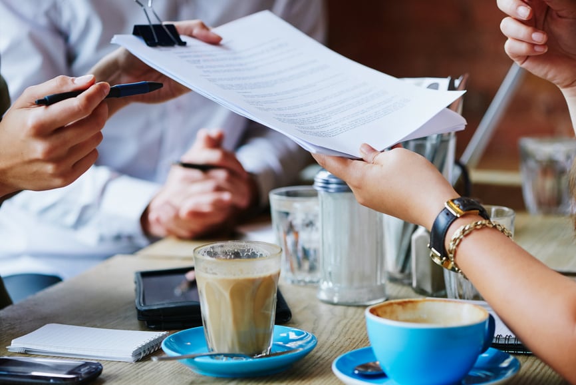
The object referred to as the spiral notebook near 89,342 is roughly 5 inches long.
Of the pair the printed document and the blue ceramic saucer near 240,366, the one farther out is the printed document.
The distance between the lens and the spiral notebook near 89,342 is 38 inches.
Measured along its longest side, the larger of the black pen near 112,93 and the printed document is the printed document.
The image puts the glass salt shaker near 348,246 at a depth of 43 inches.
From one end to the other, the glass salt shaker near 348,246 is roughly 6 inches.
